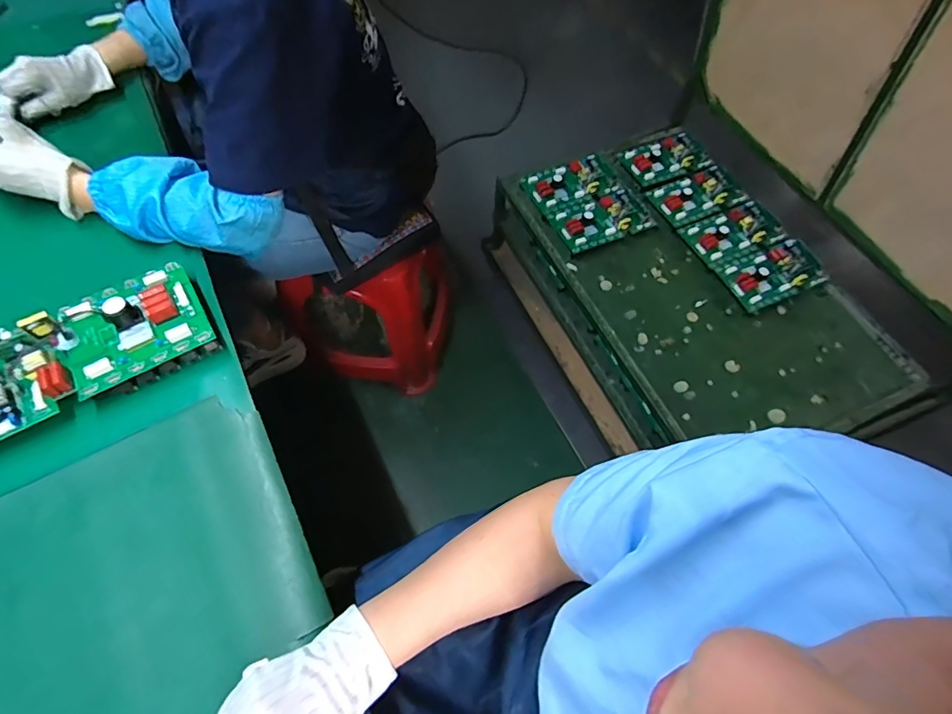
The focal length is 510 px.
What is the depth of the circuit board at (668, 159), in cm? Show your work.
Edges: (627, 172), (698, 144)
Real size ≈ 19.3 cm
Size in the image = √((698 − 627)² + (172 − 144)²) = 76 px
Depth = focal length × real size / size in the image = 510 × 19.3 / 76 = 129.5 cm
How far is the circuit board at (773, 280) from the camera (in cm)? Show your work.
Edges: (732, 294), (814, 257)
Real size ≈ 19.3 cm
Size in the image = √((814 − 732)² + (294 − 257)²) = 90 px
Depth = focal length × real size / size in the image = 510 × 19.3 / 90 = 109.4 cm
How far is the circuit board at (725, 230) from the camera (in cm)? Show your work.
Edges: (694, 250), (775, 218)
Real size ≈ 19.7 cm
Size in the image = √((775 − 694)² + (250 − 218)²) = 87 px
Depth = focal length × real size / size in the image = 510 × 19.7 / 87 = 115.5 cm
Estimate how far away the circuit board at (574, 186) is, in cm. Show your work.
Edges: (530, 198), (608, 165)
Real size ≈ 20.1 cm
Size in the image = √((608 − 530)² + (198 − 165)²) = 85 px
Depth = focal length × real size / size in the image = 510 × 20.1 / 85 = 120.6 cm
